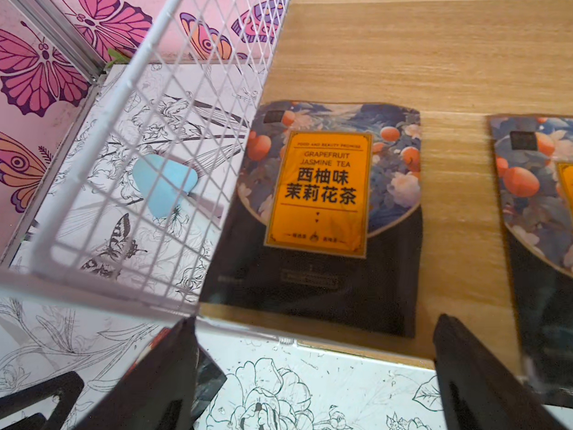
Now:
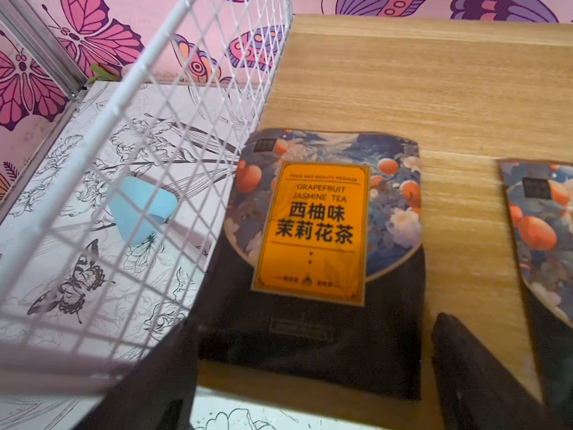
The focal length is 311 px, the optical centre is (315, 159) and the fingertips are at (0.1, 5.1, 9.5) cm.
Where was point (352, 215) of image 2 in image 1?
[355, 178]
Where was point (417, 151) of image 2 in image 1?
[418, 119]
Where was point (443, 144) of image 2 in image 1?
[436, 103]
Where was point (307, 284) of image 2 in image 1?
[314, 240]
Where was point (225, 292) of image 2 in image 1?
[240, 248]
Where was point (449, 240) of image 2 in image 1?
[438, 192]
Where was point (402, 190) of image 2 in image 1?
[403, 155]
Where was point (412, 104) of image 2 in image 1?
[408, 67]
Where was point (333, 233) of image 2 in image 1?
[337, 195]
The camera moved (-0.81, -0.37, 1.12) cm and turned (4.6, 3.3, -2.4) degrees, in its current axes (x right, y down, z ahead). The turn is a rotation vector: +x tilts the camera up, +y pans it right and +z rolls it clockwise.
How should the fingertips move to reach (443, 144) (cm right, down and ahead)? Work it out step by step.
Match in image 1: (436, 103)
Lens distortion: small
With the camera's turn undone = (436, 103) rotated by (-4.6, -3.3, 2.4) degrees = (416, 134)
Shift in x = 416 - 443 = -27 px
Pixels from centre = 416 - 315 = 101 px
Depth = (focal length * move right - pixels from centre * move ahead) / shift = (311 * (-0.81) - 101 * 1.12) / (-27) = (-251.91 - 113.12) / (-27) = -365.03 / (-27) = 13.5 cm
Right of the camera = (x - centre x) * depth / focal length = (443 - 315) * 13.5 / 311 = 5.6 cm
Down from the camera = (y - centre y) * depth / focal length = (144 - 159) * 13.5 / 311 = -0.7 cm
From the fingertips = (right, down, depth) - fingertips = (5.6, -0.7, 13.5) - (0.1, 5.1, 9.5) = (5.5, -5.8, 4.0) cm
Between the fingers? no
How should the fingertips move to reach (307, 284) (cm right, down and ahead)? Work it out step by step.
Match in image 1: (314, 240)
Lens distortion: small, but non-square pixels can throw off triangulation
Depth by eye: about 10.8 cm
Right of the camera: about -0.3 cm
Down from the camera: about 4.0 cm
From the fingertips = (right, down, depth) - fingertips = (-0.3, 4.0, 10.8) - (0.1, 5.1, 9.5) = (-0.4, -1.1, 1.3) cm
Between the fingers? no
